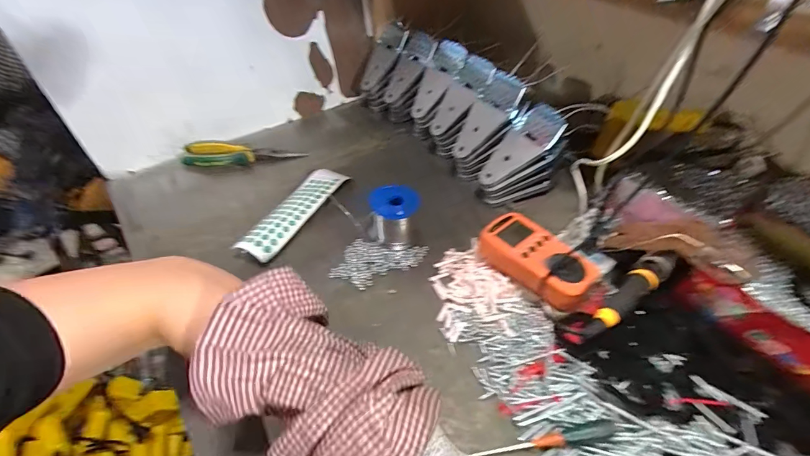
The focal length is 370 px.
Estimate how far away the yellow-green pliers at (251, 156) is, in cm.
64.4
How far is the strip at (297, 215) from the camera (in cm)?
53.8
